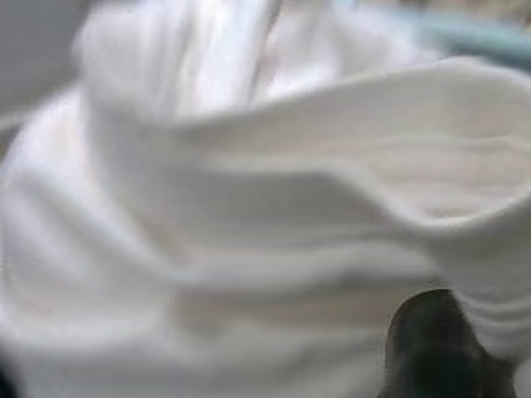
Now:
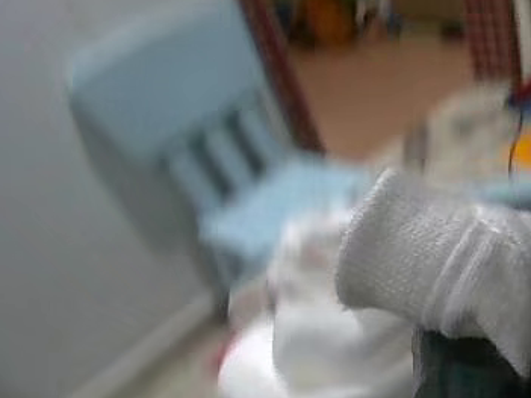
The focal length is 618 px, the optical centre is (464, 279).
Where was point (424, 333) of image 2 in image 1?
on the gripper
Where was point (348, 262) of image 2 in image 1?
moved
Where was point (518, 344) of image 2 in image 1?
moved
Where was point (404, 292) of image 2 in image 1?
moved
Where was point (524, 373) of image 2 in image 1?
on the gripper
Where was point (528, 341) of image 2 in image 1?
on the gripper
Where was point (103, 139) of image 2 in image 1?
out of view
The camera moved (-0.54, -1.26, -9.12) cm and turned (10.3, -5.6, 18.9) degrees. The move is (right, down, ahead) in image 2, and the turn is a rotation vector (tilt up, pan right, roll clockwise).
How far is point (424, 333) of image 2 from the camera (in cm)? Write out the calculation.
Match in image 1: it moves with the camera, so can't triangulate
Depth by eye ≈ 7.9 cm
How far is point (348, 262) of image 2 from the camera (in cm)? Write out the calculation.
Match in image 1: it moved, so can't triangulate
Depth by eye ≈ 7.8 cm
